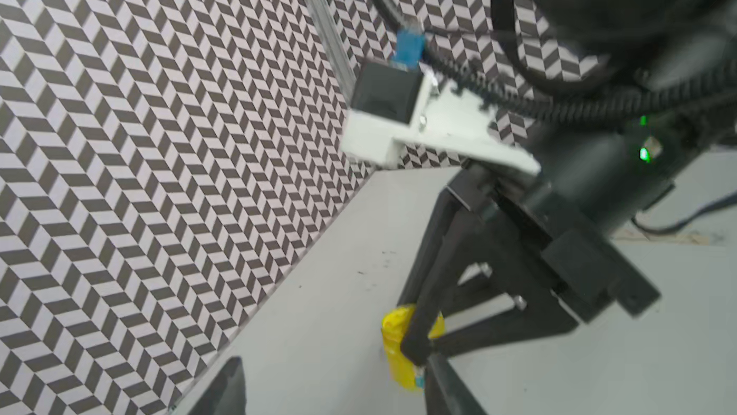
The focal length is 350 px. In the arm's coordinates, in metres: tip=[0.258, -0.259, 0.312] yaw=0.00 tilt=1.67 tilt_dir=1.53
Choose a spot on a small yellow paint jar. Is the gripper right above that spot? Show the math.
Small yellow paint jar: pixel (394, 354)
Spot straight below the gripper: below the picture
Offset right in the picture ≈ 0.002 m
Offset up in the picture ≈ 0.080 m
Picture right, in the arm's axes = (cos(yaw), sin(yaw)) = (cos(0.00), sin(0.00)) = (1.000, 0.000)
Picture up, in the arm's axes = (-sin(yaw), cos(yaw)) = (0.000, 1.000)
Move = offset right × picture right + offset up × picture up = 0.002 × (1.000, 0.000) + 0.080 × (0.000, 1.000) = (0.002, 0.080) m
Goal = tip + move = (0.258, -0.259) + (0.002, 0.080) = (0.260, -0.179) m
Distance to move = √(0.002² + 0.080²) = 0.080 m
Lined up (within 0.02 m)? 0.080 ≥ 0.02, so no
